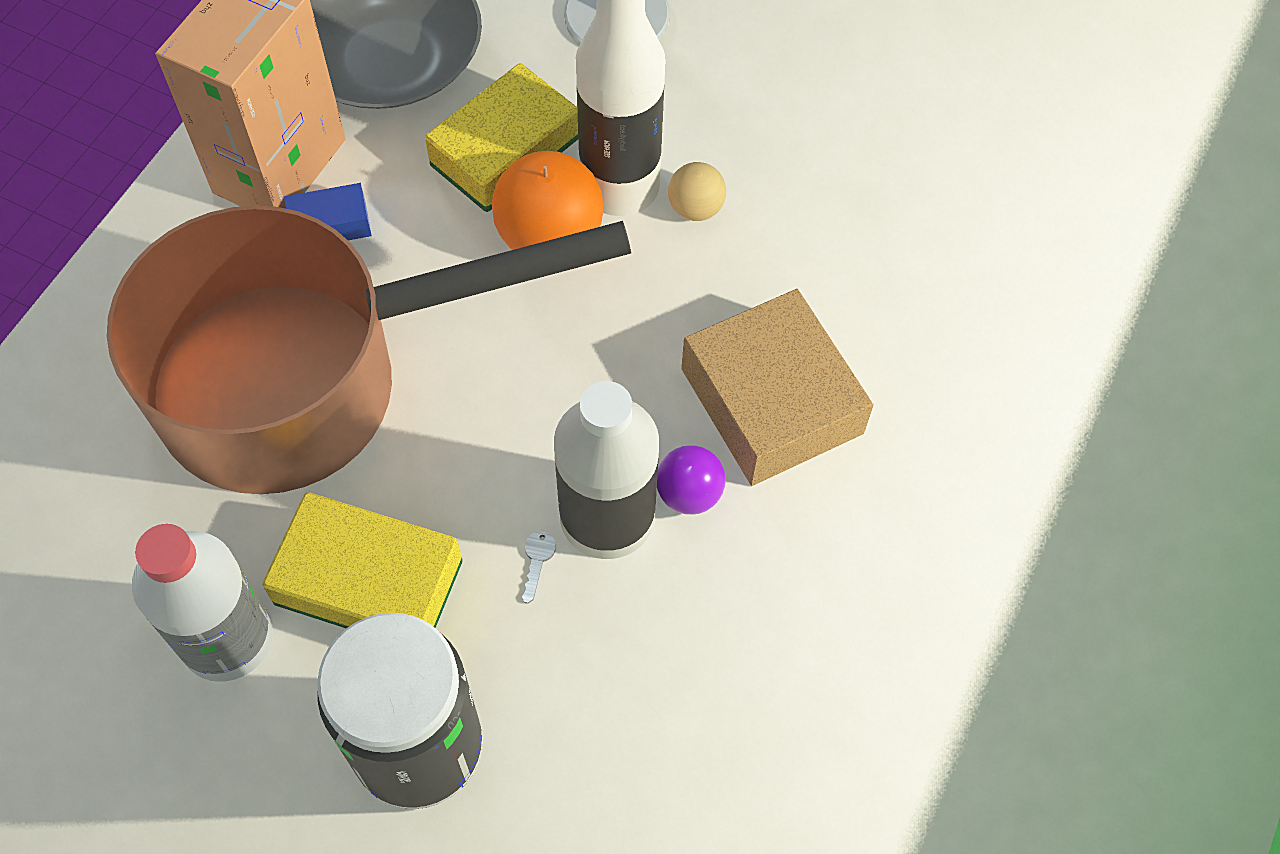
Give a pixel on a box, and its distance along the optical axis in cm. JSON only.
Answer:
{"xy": [775, 386], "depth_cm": 97.9}

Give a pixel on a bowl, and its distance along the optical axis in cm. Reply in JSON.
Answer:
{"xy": [395, 47], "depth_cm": 115.8}

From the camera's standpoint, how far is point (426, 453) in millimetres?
1003

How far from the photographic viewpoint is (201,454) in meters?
0.938

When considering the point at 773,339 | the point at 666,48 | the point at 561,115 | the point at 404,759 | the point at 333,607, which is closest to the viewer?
the point at 404,759

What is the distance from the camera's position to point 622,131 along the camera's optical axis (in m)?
1.005

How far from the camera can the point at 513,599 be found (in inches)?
37.64

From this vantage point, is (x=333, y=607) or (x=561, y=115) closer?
(x=333, y=607)

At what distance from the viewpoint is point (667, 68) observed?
115.8 cm

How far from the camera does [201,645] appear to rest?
2.843ft

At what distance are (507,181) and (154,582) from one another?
0.375 meters

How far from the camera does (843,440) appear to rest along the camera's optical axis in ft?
3.297

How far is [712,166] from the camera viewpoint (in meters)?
1.073

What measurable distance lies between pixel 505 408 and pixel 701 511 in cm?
16.0

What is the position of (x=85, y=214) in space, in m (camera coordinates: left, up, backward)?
(0.698, 0.267, -1.853)

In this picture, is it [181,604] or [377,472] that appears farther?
[377,472]

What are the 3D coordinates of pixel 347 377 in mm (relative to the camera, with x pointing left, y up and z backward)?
(183, 31, -920)

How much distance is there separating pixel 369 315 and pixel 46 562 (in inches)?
10.51

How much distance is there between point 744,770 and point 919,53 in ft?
1.944
